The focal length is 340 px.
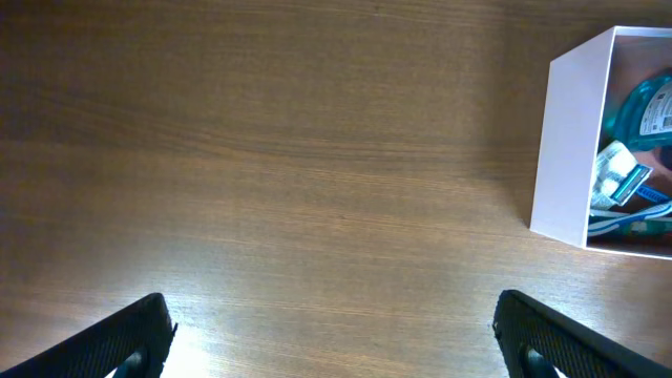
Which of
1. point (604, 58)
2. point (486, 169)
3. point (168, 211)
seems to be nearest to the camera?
point (604, 58)

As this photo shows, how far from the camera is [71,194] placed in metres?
0.42

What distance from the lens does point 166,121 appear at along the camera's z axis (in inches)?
16.09

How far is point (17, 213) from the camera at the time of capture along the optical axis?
42.7 cm

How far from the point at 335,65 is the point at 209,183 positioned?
0.20 m

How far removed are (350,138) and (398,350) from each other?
25.6 centimetres

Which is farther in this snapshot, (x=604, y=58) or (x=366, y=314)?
(x=366, y=314)

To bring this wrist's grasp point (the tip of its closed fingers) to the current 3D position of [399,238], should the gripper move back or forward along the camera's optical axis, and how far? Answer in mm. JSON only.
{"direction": "forward", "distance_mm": 301}

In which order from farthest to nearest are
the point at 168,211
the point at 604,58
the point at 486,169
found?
1. the point at 168,211
2. the point at 486,169
3. the point at 604,58

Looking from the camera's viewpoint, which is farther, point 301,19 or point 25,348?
point 25,348

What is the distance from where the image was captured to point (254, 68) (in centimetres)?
39.9

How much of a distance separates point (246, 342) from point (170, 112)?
0.962 feet

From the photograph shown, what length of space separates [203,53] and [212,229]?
0.21m

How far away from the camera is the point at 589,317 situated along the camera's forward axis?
38.5 cm

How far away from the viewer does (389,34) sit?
0.39m

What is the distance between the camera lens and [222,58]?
15.77 inches

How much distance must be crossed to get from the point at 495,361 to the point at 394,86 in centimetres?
34.0

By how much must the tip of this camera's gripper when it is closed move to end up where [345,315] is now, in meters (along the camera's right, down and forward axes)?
(0.011, 0.115, 0.309)

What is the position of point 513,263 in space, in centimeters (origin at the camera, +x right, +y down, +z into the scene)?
(20.2, 8.4, 38.8)

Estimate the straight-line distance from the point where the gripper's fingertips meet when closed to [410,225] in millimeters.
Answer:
311

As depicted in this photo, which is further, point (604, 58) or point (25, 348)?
point (25, 348)

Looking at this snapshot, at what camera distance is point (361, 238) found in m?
0.40

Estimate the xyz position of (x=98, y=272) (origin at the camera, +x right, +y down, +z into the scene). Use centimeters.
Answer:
(-30.0, 10.3, 42.3)

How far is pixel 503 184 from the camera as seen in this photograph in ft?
1.26

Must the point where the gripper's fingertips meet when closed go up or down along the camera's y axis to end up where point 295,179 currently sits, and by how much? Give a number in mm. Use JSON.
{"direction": "up", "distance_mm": 47}

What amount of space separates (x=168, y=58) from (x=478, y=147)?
0.38 m

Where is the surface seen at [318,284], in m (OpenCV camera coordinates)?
(-0.022, 0.112, 0.405)
